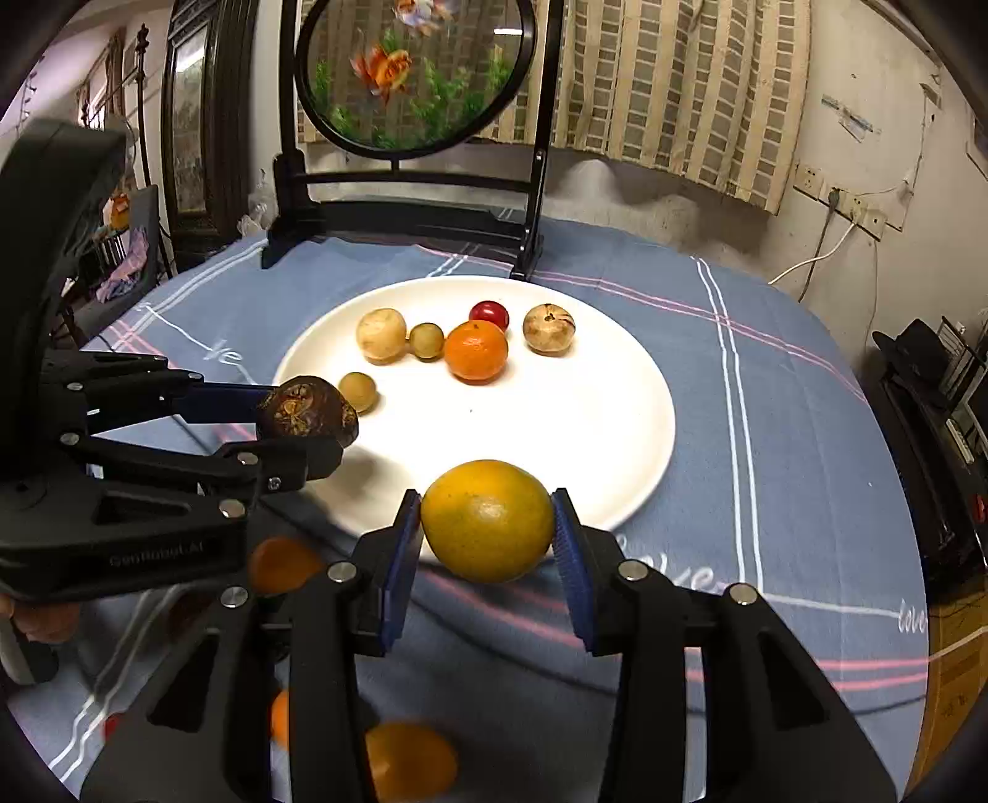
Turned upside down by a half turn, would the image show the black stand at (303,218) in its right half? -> yes
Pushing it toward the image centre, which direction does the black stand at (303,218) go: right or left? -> right
